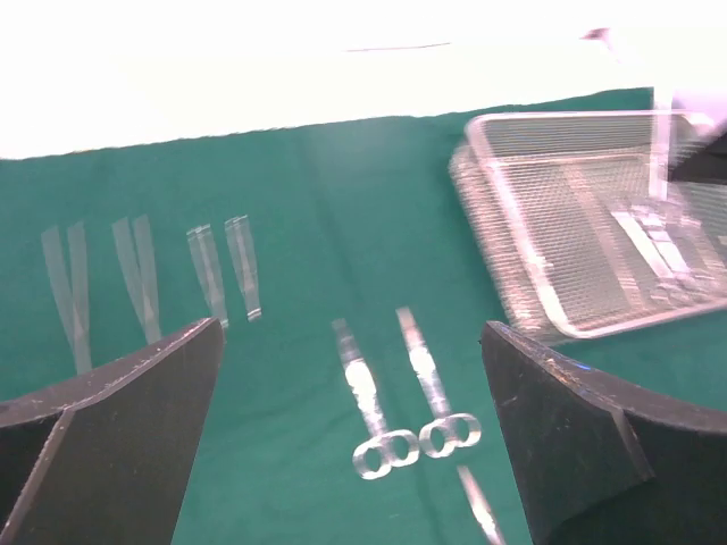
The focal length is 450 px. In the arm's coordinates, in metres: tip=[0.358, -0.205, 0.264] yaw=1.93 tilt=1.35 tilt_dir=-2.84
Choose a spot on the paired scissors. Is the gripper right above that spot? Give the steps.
Paired scissors: pixel (359, 379)
Where the gripper would land: (276, 428)
Gap right in the picture ~ 0.068 m
Gap up in the picture ~ 0.044 m
Picture right, in the arm's axes = (cos(yaw), sin(yaw)) = (cos(1.93), sin(1.93)) = (-0.352, 0.936)
Picture up, in the arm's axes = (-sin(yaw), cos(yaw)) = (-0.936, -0.352)
Move = gap right * picture right + gap up * picture up = 0.068 * (-0.352, 0.936) + 0.044 * (-0.936, -0.352) = (-0.065, 0.048) m
Goal = tip + move = (0.358, -0.205) + (-0.065, 0.048) = (0.293, -0.157) m
Length of the move = sqrt((-0.065)**2 + 0.048**2) = 0.081 m
Lined up (within 0.02 m)? 0.081 >= 0.02, so no
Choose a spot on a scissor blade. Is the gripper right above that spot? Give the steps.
Scissor blade: pixel (481, 508)
Where the gripper would land: (276, 428)
Gap right in the picture ~ 0.175 m
Gap up in the picture ~ -0.058 m
Picture right, in the arm's axes = (cos(yaw), sin(yaw)) = (cos(1.93), sin(1.93)) = (-0.352, 0.936)
Picture up, in the arm's axes = (-sin(yaw), cos(yaw)) = (-0.936, -0.352)
Move = gap right * picture right + gap up * picture up = 0.175 * (-0.352, 0.936) + (-0.058) * (-0.936, -0.352) = (-0.007, 0.184) m
Goal = tip + move = (0.358, -0.205) + (-0.007, 0.184) = (0.351, -0.021) m
Length of the move = sqrt((-0.007)**2 + 0.184**2) = 0.184 m
Lined up (within 0.02 m)? 0.184 >= 0.02, so no
